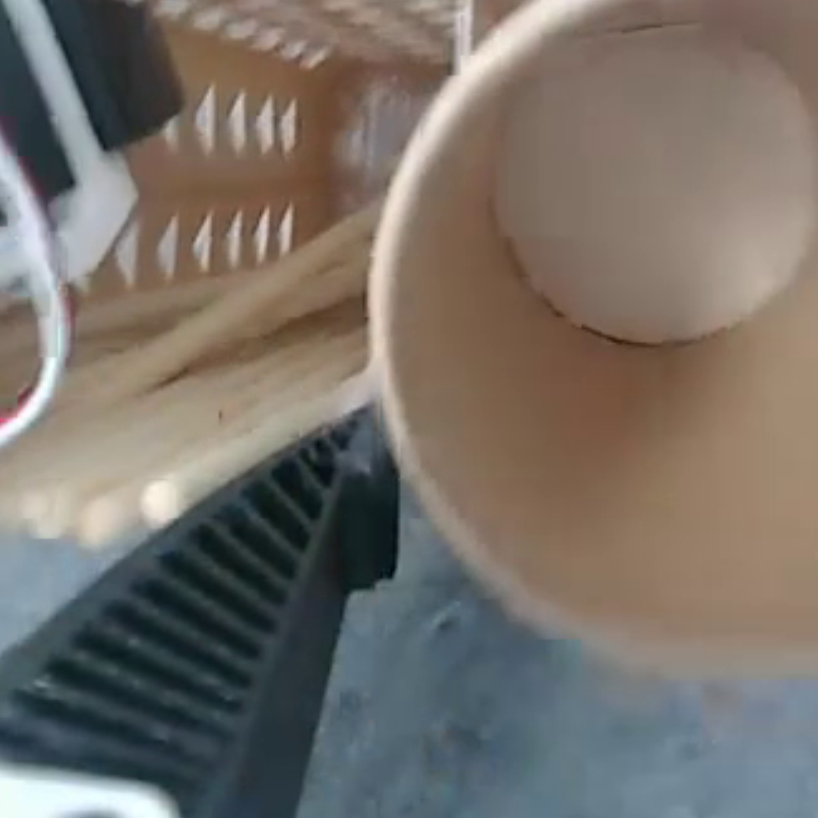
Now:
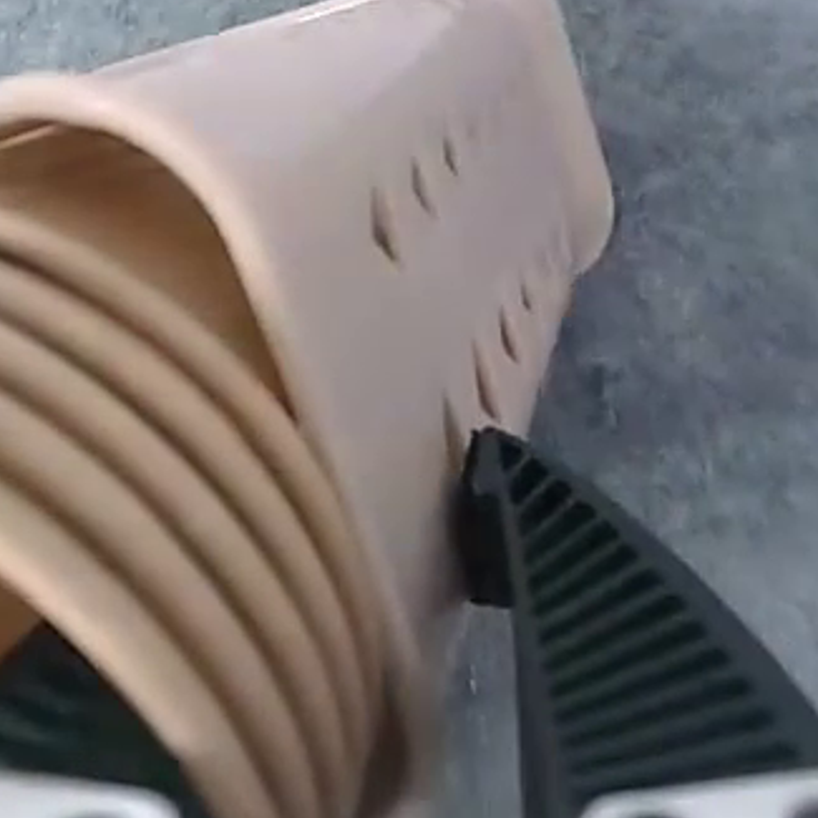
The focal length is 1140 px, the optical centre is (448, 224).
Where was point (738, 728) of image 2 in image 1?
on the gripper
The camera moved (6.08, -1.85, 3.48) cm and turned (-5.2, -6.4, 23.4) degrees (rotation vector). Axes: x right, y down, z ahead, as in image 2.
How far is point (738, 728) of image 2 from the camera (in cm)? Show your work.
Same point in image 1: it moves with the camera, so can't triangulate
Depth ≈ 8.3 cm
